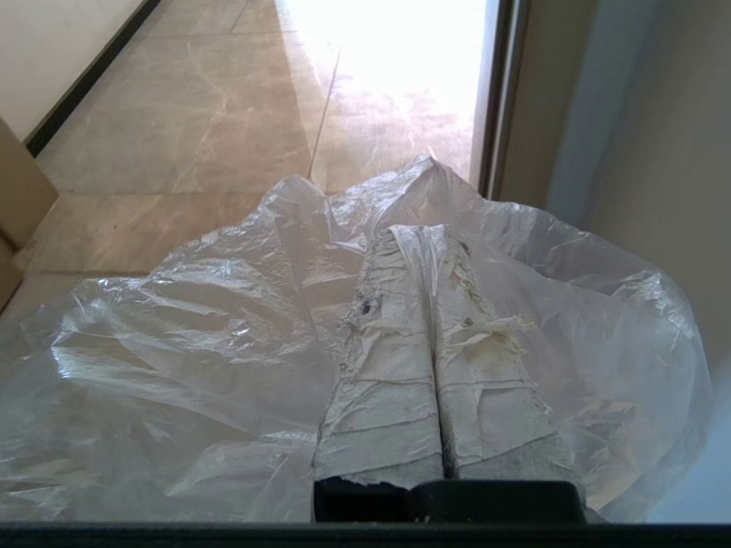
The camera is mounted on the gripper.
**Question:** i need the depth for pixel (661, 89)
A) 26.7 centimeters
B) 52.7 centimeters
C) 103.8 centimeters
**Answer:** B)

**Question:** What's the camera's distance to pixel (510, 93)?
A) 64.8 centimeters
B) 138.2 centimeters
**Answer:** A)

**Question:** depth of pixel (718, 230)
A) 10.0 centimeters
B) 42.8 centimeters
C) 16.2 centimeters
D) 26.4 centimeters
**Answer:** B)

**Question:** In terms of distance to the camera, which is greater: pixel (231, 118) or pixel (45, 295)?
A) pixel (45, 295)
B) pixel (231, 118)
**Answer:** B)

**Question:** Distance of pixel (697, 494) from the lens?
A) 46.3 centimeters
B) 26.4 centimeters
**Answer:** A)

